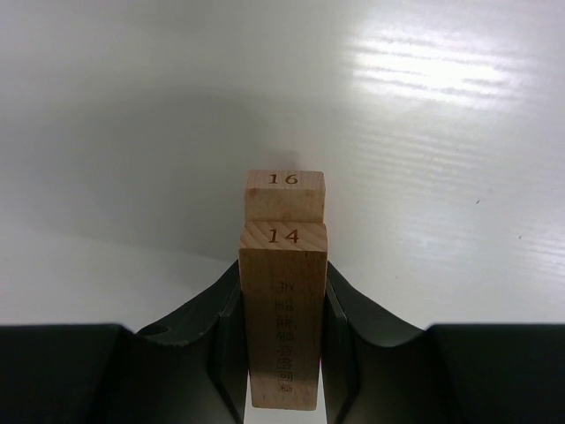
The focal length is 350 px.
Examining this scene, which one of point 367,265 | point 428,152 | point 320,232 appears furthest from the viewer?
point 367,265

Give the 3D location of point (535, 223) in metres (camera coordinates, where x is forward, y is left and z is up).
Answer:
(0.137, -0.098, -0.003)

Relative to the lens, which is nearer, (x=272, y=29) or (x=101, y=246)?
(x=272, y=29)

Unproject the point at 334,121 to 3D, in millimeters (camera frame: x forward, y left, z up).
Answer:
(122, -16, 33)

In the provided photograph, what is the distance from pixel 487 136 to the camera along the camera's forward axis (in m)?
0.122

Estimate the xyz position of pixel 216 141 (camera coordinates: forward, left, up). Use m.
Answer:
(0.127, 0.026, 0.027)

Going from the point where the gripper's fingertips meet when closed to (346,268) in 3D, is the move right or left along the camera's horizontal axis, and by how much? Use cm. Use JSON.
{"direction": "right", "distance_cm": 2.8}

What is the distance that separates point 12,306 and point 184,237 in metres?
0.099

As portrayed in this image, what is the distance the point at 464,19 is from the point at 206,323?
116 mm

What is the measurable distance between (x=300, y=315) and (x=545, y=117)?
0.353ft

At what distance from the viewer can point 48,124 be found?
0.413ft

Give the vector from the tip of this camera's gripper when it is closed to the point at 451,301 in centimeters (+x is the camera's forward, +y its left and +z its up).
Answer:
(0.7, -7.6, -1.7)

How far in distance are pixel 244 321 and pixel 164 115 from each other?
0.252 feet

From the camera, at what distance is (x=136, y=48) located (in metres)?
0.114

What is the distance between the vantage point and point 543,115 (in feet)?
0.388

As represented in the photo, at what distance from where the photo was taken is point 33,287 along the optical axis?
161mm

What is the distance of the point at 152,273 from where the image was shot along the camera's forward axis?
155 millimetres

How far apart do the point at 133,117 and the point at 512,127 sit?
0.134m

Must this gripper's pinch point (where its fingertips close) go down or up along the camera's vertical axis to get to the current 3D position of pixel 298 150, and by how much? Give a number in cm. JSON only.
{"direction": "up", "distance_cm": 4.6}

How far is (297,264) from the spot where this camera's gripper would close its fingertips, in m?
0.051

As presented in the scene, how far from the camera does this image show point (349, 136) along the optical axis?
12.4 cm

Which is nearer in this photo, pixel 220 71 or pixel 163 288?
pixel 220 71

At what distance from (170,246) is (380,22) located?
115mm

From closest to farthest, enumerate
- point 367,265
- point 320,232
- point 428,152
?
point 320,232 < point 428,152 < point 367,265

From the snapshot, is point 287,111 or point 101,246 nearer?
point 287,111

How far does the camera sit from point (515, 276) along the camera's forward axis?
149 mm

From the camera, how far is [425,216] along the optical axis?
138mm
